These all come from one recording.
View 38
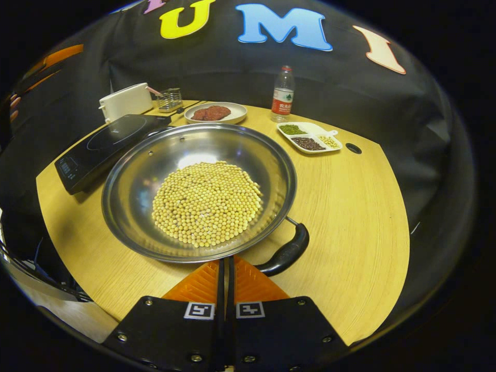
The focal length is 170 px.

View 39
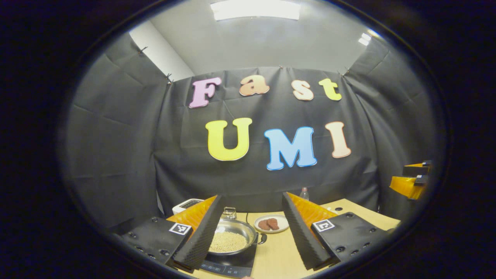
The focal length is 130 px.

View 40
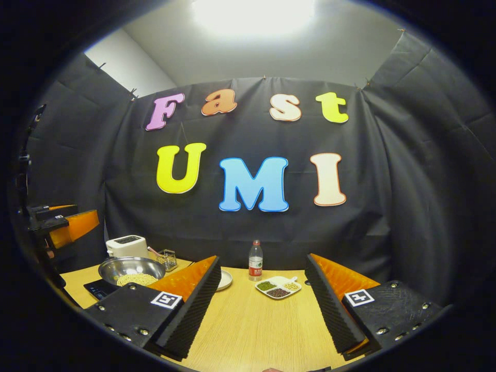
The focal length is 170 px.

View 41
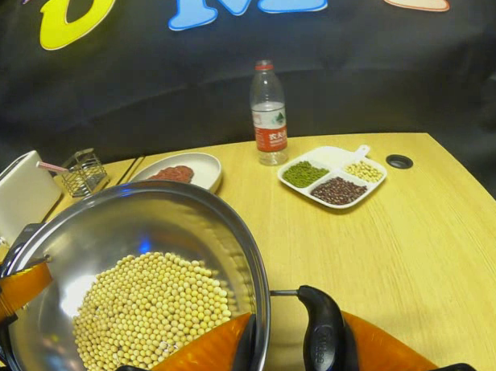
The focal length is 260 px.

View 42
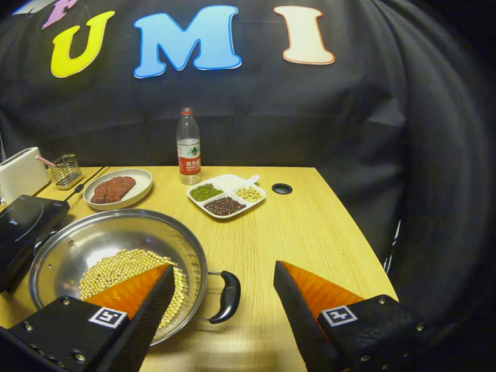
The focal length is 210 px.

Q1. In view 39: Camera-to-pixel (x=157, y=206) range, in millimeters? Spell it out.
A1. six hundred ninety-six millimetres

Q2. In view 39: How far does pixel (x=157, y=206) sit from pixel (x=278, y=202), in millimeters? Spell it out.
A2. nine hundred eighty-nine millimetres

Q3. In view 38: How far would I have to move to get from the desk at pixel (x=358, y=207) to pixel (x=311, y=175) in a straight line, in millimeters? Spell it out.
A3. one hundred seventeen millimetres

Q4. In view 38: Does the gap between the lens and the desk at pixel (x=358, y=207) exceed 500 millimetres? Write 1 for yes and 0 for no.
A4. 0

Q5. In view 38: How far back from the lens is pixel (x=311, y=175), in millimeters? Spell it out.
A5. three hundred eleven millimetres

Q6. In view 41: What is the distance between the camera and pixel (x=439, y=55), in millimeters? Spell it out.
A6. three hundred seventy-six millimetres

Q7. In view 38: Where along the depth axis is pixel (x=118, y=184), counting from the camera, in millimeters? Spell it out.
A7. one hundred eighty-three millimetres

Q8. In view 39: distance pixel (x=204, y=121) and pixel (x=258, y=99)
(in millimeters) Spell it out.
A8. four hundred seventy-nine millimetres

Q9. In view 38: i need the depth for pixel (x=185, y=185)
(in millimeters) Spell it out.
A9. two hundred forty-one millimetres

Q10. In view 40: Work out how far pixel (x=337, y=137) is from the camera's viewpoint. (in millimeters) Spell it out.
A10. seven hundred forty-eight millimetres

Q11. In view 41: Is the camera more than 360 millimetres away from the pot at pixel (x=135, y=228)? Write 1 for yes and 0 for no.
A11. 0

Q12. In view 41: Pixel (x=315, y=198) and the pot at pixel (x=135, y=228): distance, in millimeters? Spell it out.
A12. two hundred forty-eight millimetres

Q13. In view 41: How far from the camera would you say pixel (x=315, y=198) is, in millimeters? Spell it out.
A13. three hundred sixty-seven millimetres

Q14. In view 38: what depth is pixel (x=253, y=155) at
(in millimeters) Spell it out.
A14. two hundred fifty-seven millimetres

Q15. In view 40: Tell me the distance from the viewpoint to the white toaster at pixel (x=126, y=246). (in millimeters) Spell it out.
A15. five hundred thirty-nine millimetres

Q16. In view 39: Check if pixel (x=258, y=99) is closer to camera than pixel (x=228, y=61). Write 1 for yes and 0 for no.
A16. 1

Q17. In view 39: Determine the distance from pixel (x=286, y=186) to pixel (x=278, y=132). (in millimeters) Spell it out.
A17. four hundred forty-one millimetres

